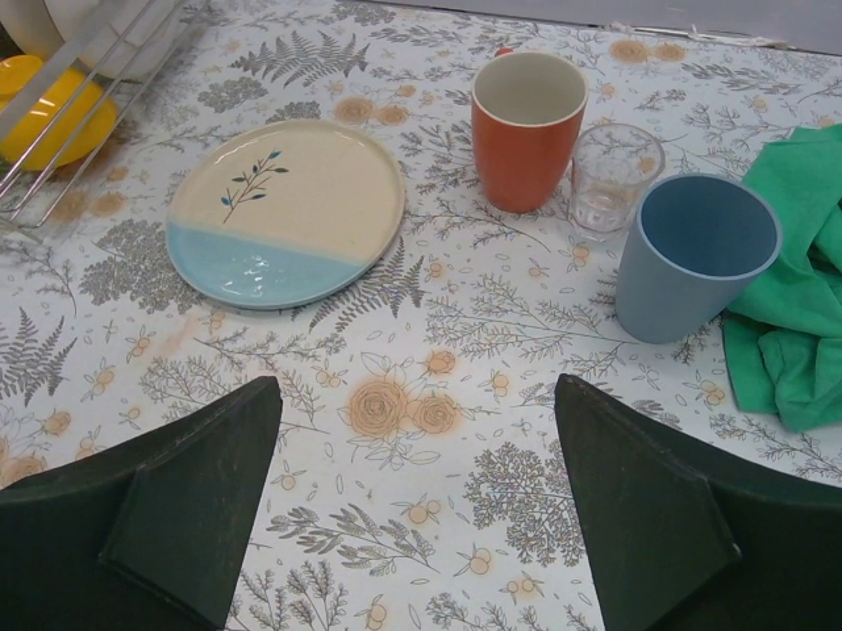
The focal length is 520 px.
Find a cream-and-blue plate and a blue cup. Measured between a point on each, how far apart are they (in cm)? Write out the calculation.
Cream-and-blue plate: at (283, 210), depth ≈ 45.3 cm
Blue cup: at (691, 257), depth ≈ 35.2 cm
Gap in the image plane ≈ 31.0 cm
Depth gap = 45.3 − 35.2 = 10.1 cm
Distance = √(gap in the image plane² + depth gap²) = √(31.0² + 10.1²) = 32.6 cm
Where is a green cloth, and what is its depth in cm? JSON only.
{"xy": [790, 289], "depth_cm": 32.9}
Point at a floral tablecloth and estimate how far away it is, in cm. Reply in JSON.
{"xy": [395, 526], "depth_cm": 32.5}
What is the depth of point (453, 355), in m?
0.378
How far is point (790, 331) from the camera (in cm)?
32.3
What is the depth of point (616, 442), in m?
0.101
